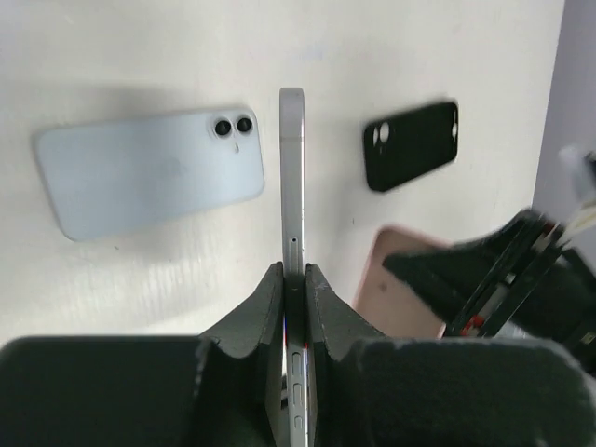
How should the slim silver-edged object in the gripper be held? Firmly but gently, without squeezing hard.
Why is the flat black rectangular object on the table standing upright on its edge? It isn't; it's lying flat.
Tell me how far into the scene the spot at (x=164, y=316) sits, measured from the camera. Give it in m. Digits only. 0.278
Estimate the distance between the camera and the spot at (x=420, y=164). Give it in m. Digits only. 0.418
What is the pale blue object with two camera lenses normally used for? It looks like a smartphone, which is used for calls, messages, photos and apps.
Guess how far the black case at (x=410, y=144) is from the lens. Give it in m. Digits only. 0.401
